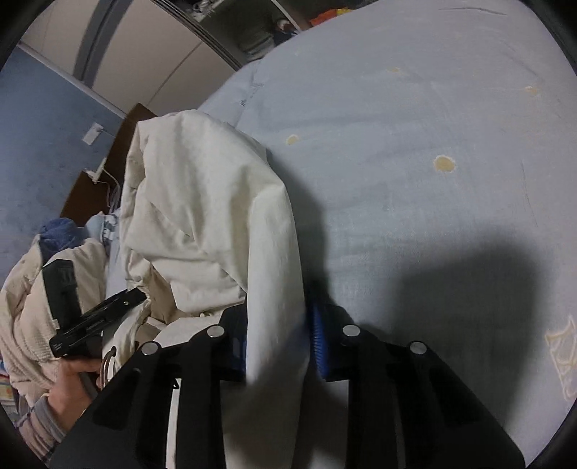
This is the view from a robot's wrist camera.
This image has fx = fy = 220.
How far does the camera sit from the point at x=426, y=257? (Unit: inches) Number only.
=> 3.4
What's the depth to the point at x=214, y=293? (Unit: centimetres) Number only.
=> 12.6
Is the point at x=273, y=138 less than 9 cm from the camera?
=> No
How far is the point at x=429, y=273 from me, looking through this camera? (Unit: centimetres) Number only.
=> 8.4
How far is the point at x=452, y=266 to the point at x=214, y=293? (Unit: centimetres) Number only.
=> 12.8
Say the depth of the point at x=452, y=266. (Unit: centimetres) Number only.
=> 7.8
